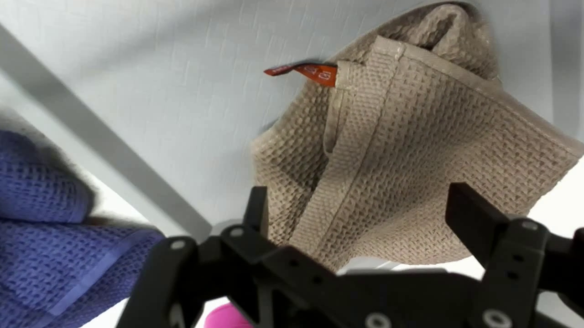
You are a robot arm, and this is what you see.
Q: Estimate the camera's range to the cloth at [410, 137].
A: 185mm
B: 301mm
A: A
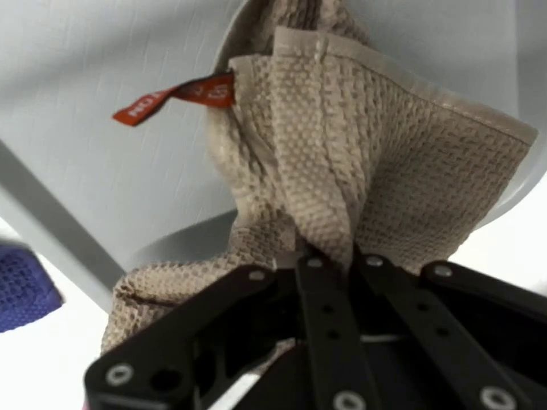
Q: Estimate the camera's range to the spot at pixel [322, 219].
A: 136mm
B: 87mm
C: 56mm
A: A
